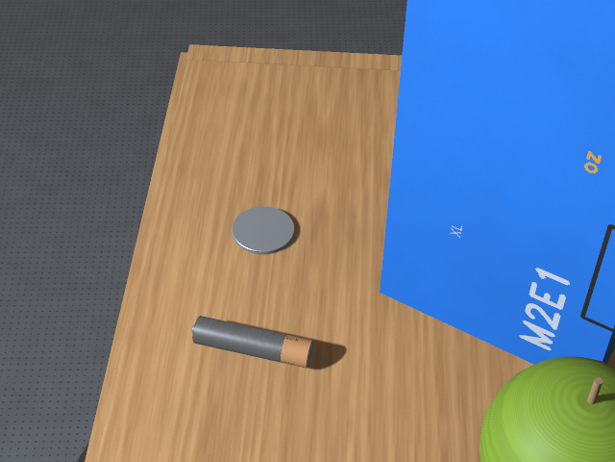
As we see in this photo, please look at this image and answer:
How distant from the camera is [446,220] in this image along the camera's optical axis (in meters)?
0.384

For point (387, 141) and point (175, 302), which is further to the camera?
point (387, 141)

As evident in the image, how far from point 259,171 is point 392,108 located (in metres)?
0.074

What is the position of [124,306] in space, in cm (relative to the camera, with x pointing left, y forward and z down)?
(7.0, 42.5, 2.9)

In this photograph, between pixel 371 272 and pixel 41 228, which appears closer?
pixel 371 272

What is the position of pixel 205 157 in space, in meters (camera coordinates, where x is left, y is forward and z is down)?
(0.045, 0.484, -0.032)

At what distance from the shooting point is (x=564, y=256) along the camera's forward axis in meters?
0.364

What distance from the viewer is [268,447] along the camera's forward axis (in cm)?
38.2

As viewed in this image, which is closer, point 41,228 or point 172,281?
point 172,281

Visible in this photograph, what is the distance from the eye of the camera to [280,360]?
402 mm

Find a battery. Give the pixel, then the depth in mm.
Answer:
(253,342), 402 mm

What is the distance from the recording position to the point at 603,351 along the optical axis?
15.08 inches

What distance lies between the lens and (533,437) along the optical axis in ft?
1.080

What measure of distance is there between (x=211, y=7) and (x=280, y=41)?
213 mm

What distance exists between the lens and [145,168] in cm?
225.3

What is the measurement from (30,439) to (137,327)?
1.474 m

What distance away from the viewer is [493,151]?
1.155ft
